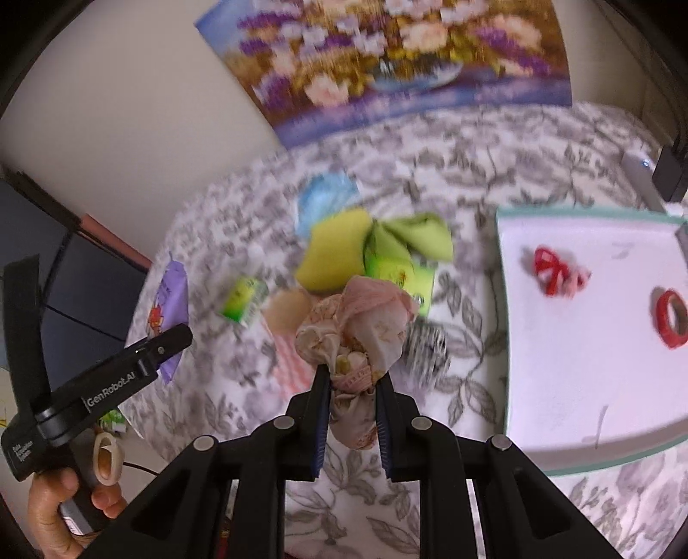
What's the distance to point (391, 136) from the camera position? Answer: 0.378m
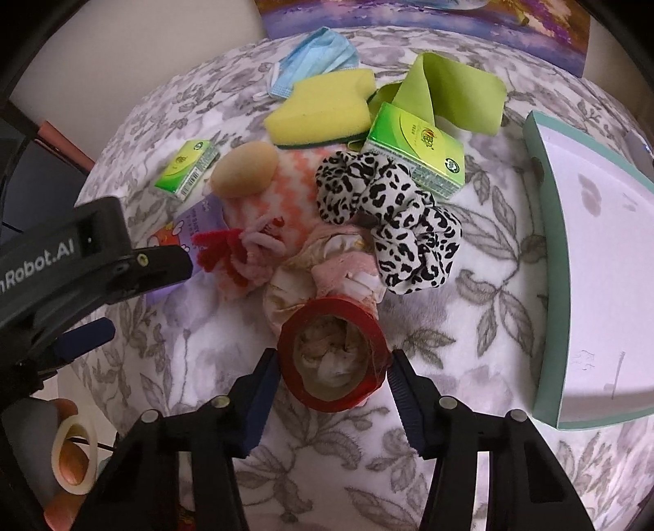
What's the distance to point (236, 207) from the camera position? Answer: 0.157m
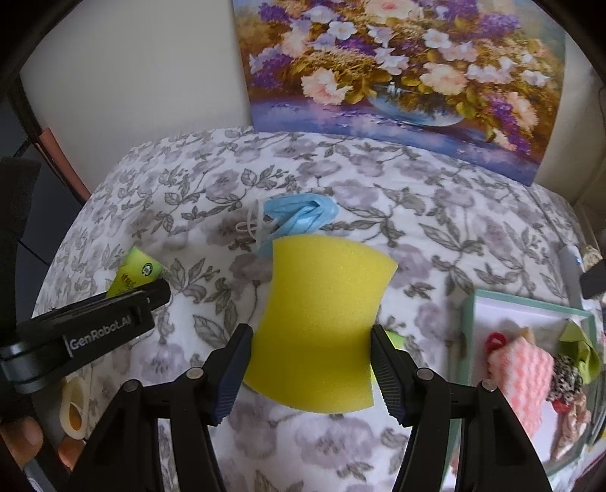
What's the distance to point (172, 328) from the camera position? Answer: 0.233m
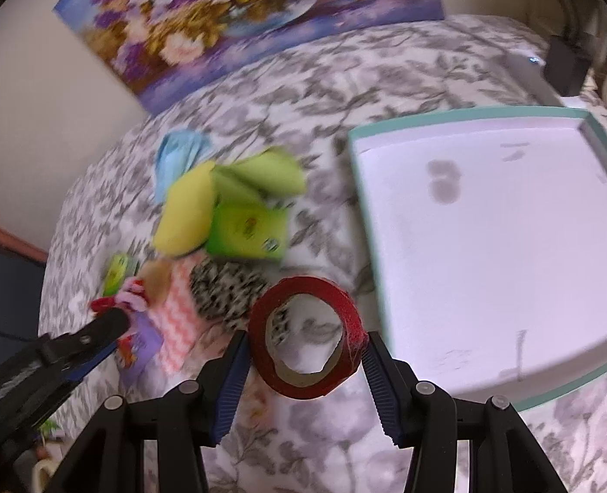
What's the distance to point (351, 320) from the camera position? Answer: 0.107m
